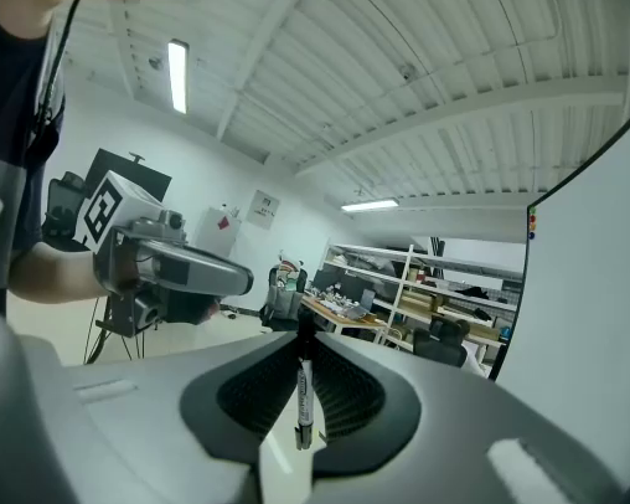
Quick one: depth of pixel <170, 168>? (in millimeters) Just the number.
2216
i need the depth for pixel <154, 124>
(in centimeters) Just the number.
192.4
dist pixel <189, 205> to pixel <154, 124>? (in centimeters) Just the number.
144.9
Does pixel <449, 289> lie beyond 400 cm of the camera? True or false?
False
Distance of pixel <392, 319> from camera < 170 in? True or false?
True
